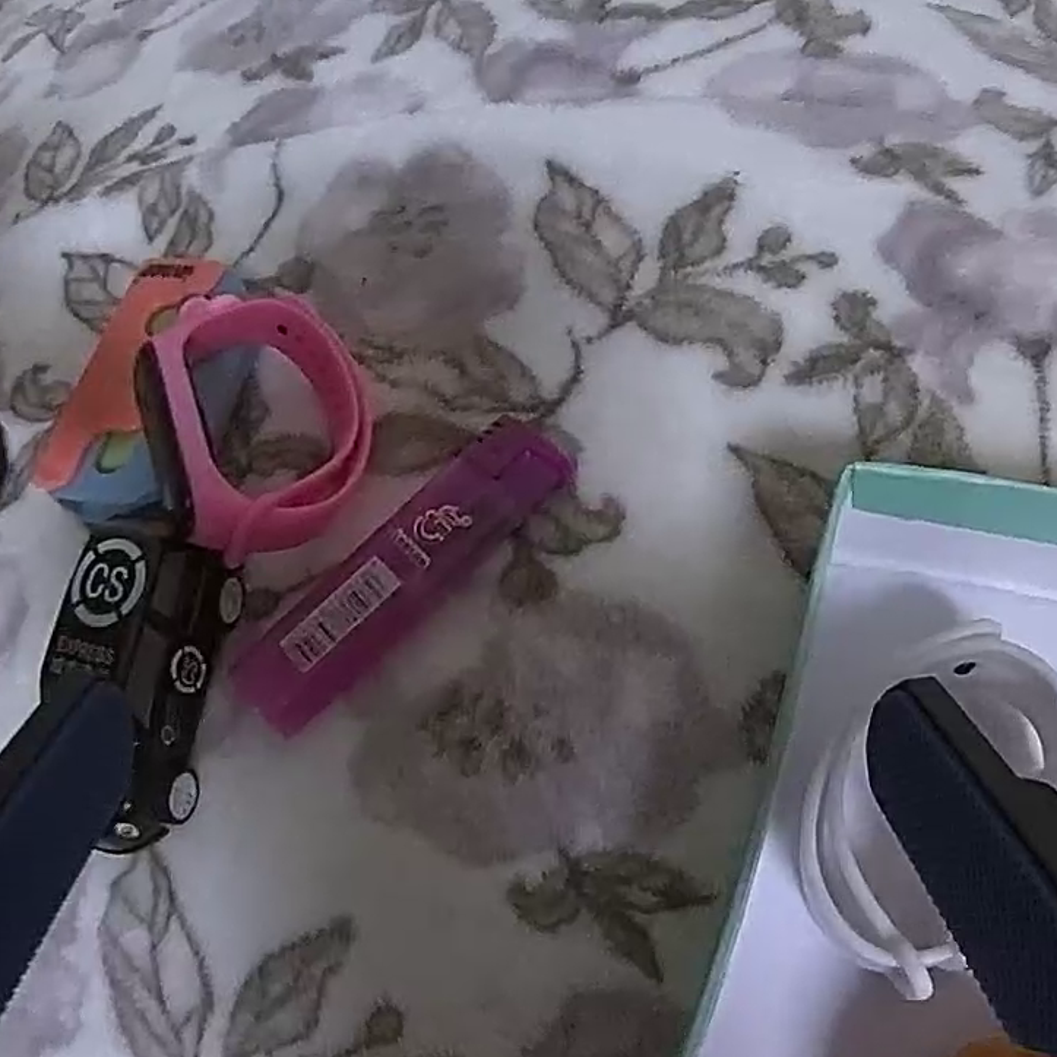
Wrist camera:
Prompt: How far should the jaws open to grab the purple lighter located at 464,510? Tell me briefly.
Response: 2.0 centimetres or so.

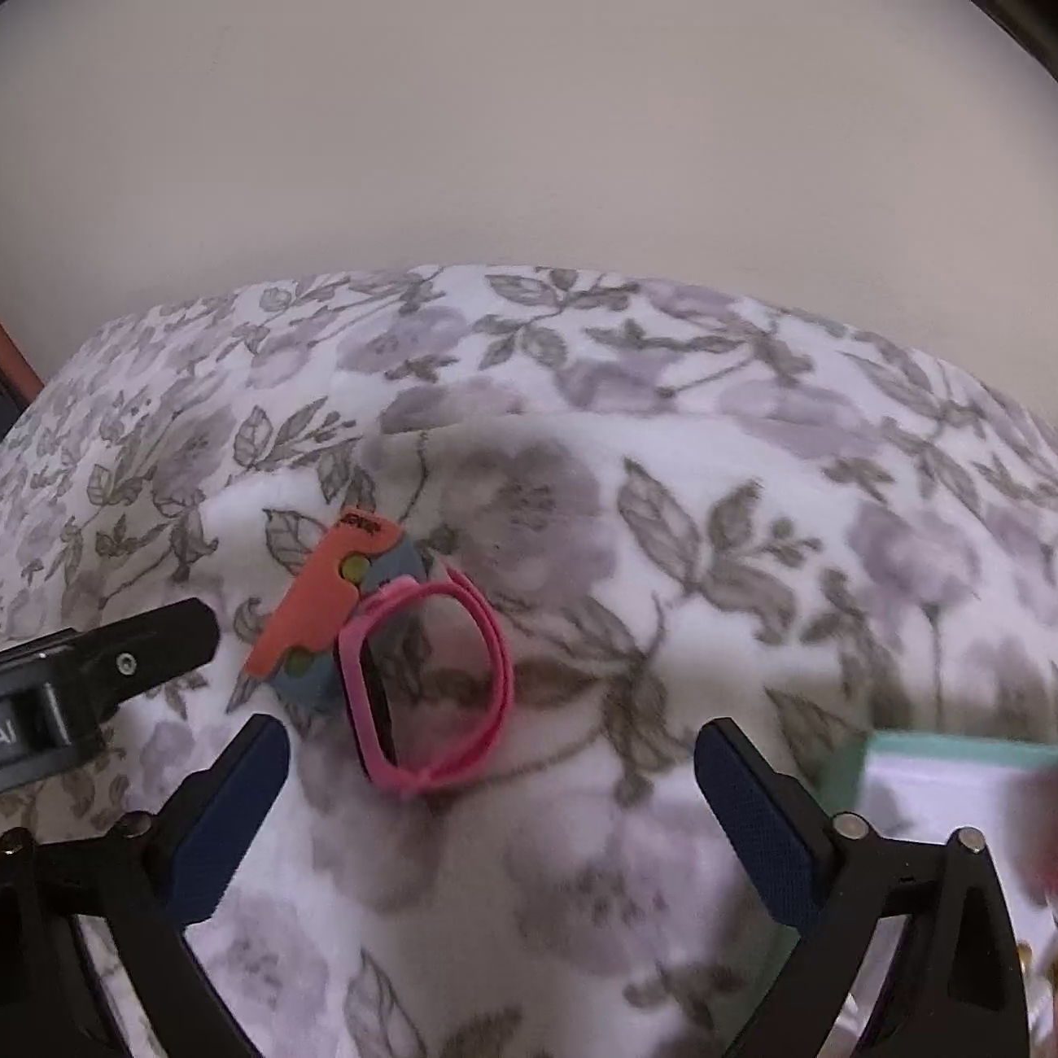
Prompt: How far should the jaws open to grab the pink watch located at 458,766? Tell me briefly.
Response: 4.9 centimetres or so.

